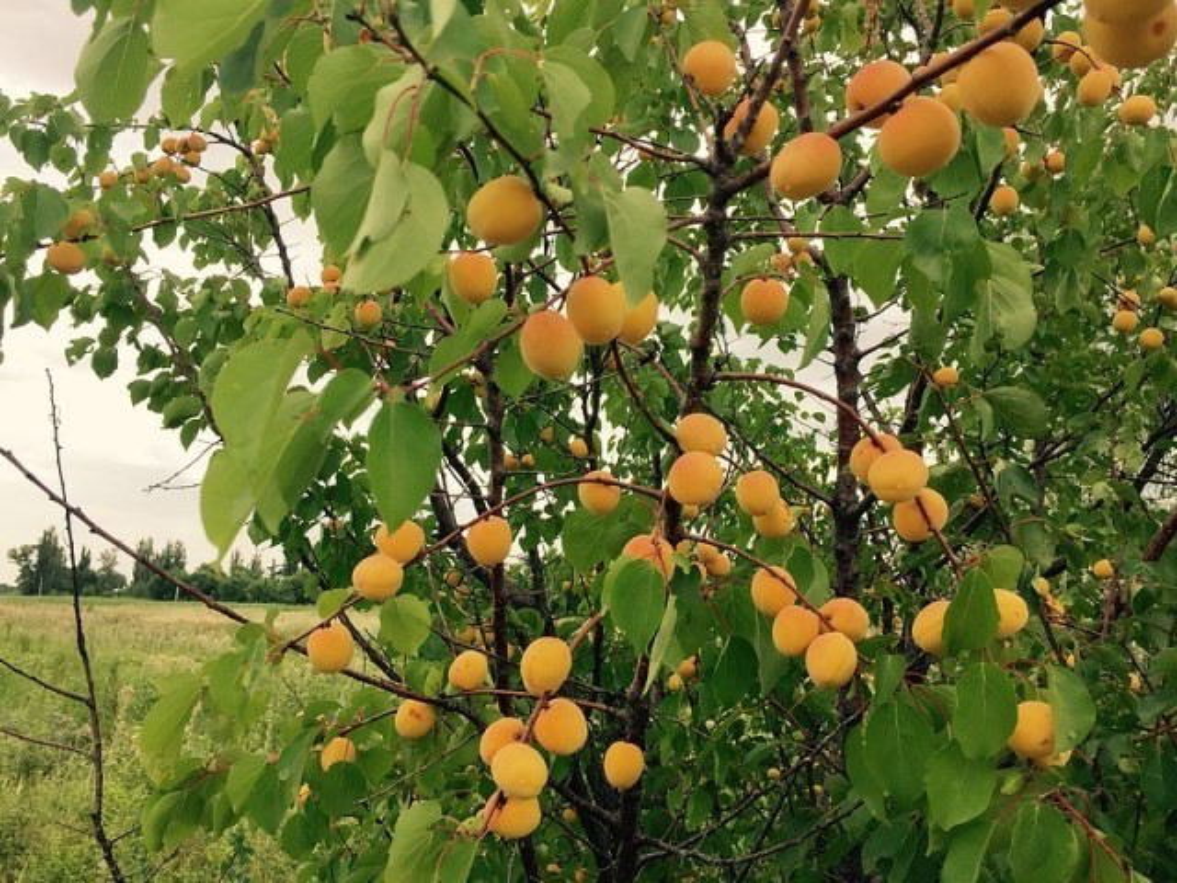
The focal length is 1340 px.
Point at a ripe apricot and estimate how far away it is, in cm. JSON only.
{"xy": [920, 138], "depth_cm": 69.1}
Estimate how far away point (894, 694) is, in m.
0.87
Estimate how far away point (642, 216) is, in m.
0.61
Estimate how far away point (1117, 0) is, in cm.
58.8
